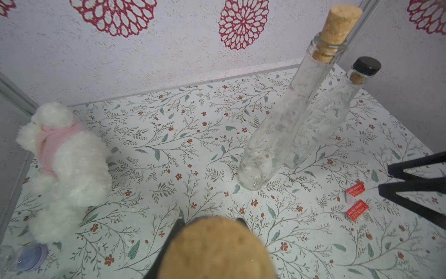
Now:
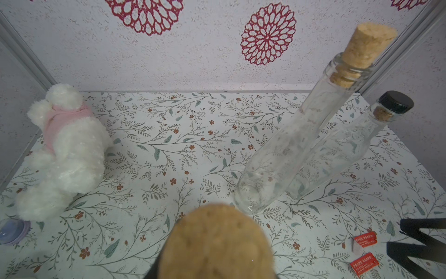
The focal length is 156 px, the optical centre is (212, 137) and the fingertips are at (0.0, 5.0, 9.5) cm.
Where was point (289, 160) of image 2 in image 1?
[282, 135]
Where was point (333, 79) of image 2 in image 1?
[316, 56]
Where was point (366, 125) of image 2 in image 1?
[345, 90]
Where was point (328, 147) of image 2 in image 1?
[314, 117]
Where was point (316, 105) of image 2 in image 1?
[302, 81]
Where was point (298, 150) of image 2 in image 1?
[289, 124]
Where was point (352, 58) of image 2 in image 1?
[329, 37]
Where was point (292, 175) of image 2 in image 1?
[288, 148]
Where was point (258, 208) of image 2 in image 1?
[262, 184]
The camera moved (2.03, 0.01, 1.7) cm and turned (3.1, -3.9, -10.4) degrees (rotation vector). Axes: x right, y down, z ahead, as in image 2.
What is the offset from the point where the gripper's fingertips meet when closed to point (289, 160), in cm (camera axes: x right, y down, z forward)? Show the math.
In image 1: (282, 135)
Lens distortion: small
With the camera's turn undone = (282, 135) rotated by (-3.1, 3.9, 10.4) degrees = (294, 158)
Shift in x = 294 - 289 = 5 px, too small to triangulate
Depth ≈ 20.7 cm
Right of the camera ≈ 10.2 cm
Down from the camera ≈ 2.8 cm
Offset = (right, down, depth) - fingertips = (10.2, 2.8, 20.7) - (0.0, 5.0, 9.5) = (10.2, -2.2, 11.2) cm
Between the fingers? no
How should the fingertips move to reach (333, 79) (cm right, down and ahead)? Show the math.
In image 1: (316, 56)
Lens distortion: small
With the camera's turn undone = (316, 56) rotated by (-3.1, 3.9, 10.4) degrees = (342, 84)
Shift in x = 342 - 333 = 9 px, too small to triangulate
Depth ≈ 12.7 cm
Right of the camera ≈ 10.0 cm
Down from the camera ≈ -4.5 cm
Offset = (right, down, depth) - fingertips = (10.0, -4.5, 12.7) - (0.0, 5.0, 9.5) = (10.0, -9.5, 3.2) cm
Between the fingers? no
